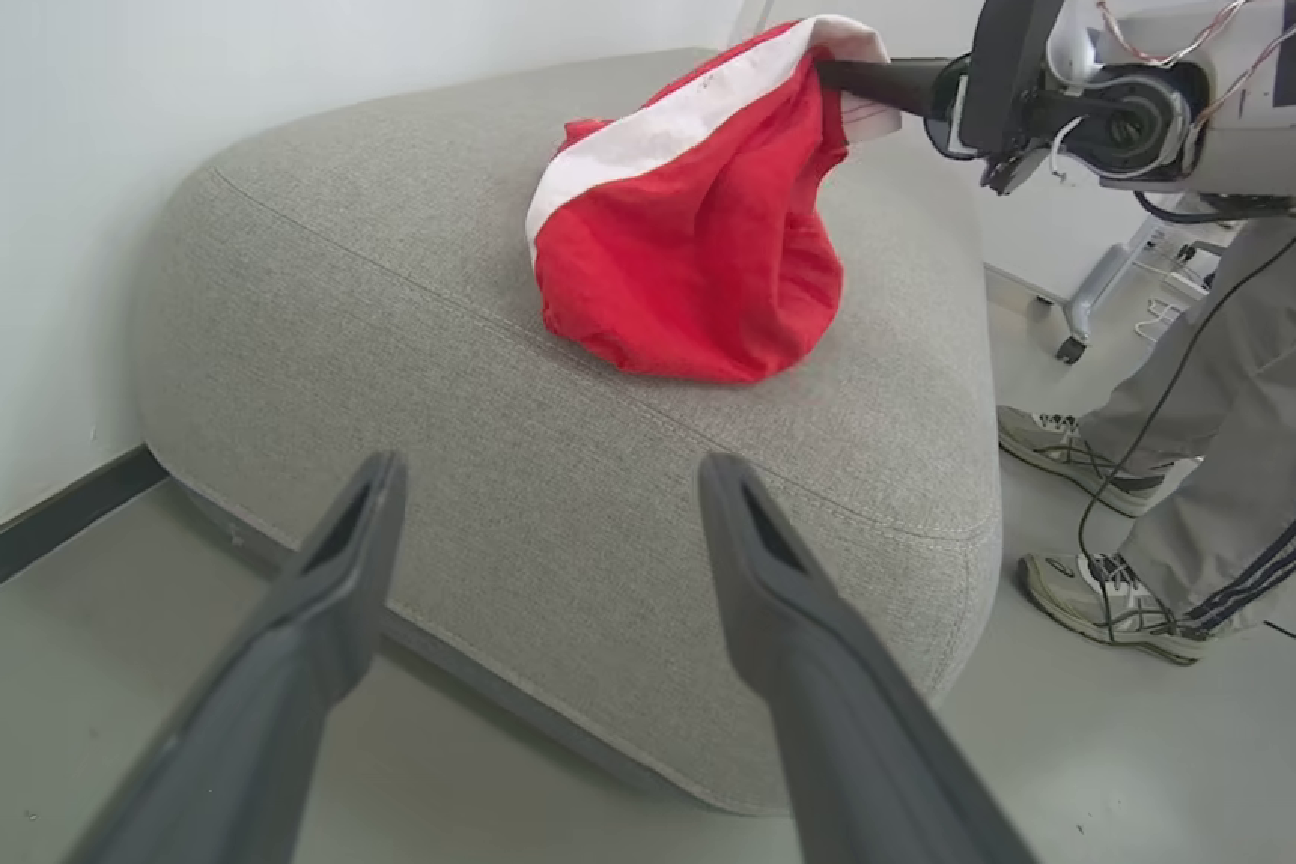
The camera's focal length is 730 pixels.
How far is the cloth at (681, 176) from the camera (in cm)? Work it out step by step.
True size ≈ 14.2 cm
Opposite edges: (566, 139), (821, 222)
Apparent size = √((821 − 566)² + (222 − 139)²) = 268 px
Depth = focal length × true size / apparent size = 730 × 14.2 / 268 = 38.7 cm
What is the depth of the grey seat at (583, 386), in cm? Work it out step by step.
True size ≈ 51.4 cm
Opposite edges: (153, 234), (999, 534)
Apparent size = √((999 − 153)² + (534 − 234)²) = 898 px
Depth = focal length × true size / apparent size = 730 × 51.4 / 898 = 41.8 cm
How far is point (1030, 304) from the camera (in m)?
1.723
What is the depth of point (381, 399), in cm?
40.1
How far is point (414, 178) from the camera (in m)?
0.439
